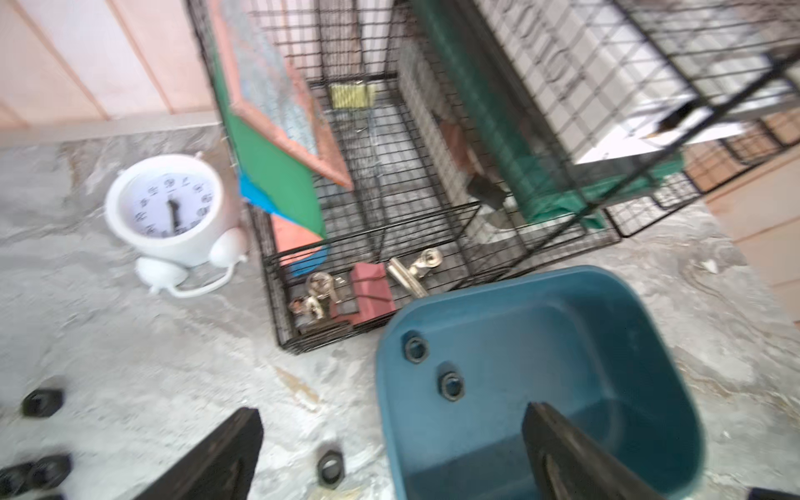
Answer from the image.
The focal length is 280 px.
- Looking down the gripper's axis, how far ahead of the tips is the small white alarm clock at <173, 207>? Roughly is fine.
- About 17 centimetres.
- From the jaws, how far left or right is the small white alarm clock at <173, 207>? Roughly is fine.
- Left by 19 centimetres.
